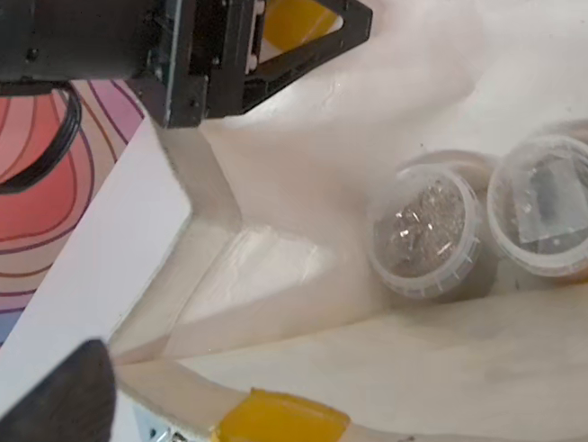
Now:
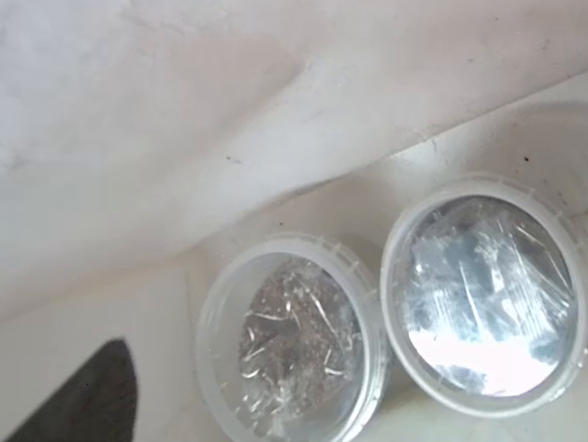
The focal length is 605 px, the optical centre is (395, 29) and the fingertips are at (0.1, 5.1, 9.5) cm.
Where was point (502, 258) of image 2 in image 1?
[565, 180]
